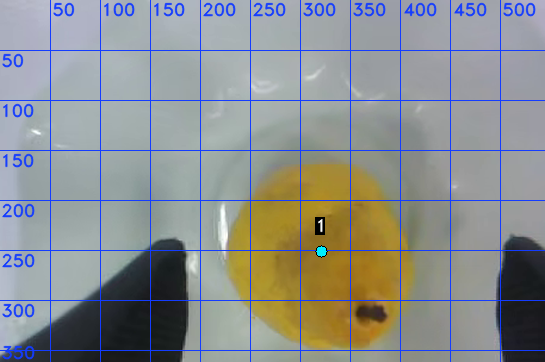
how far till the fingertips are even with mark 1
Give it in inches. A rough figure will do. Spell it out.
Three inches.

